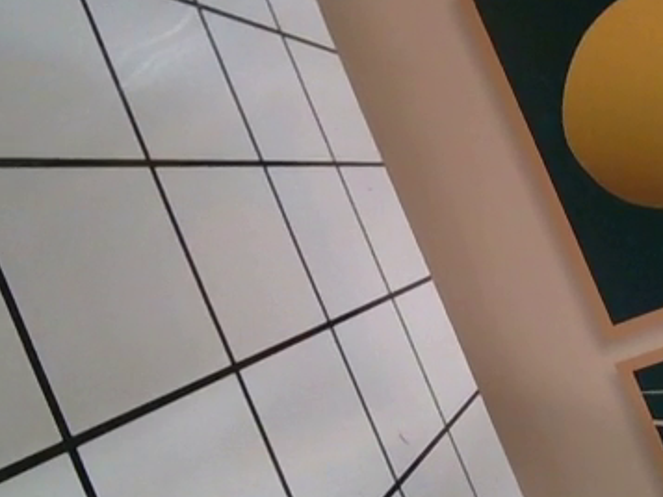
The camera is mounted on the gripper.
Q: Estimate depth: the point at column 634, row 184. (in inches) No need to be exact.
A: 23 inches
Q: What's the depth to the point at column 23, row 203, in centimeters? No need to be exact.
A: 27 centimeters
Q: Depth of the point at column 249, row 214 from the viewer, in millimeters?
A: 396 millimeters
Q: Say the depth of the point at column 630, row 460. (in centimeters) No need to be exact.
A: 60 centimeters
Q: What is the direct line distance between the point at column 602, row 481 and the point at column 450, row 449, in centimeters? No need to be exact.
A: 20 centimeters
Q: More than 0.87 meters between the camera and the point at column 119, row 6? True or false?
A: false
